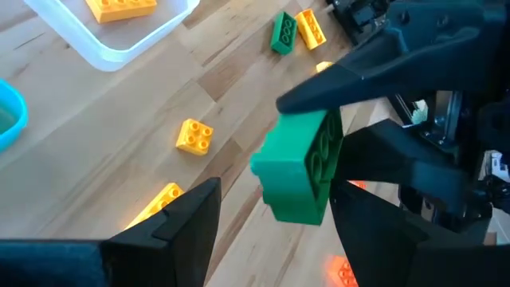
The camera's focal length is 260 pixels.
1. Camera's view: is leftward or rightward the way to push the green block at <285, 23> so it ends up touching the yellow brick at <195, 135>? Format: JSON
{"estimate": "leftward"}
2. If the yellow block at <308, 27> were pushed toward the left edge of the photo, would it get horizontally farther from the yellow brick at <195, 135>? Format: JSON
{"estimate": "no"}
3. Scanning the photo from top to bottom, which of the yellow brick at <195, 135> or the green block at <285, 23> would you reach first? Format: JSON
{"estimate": "the green block"}
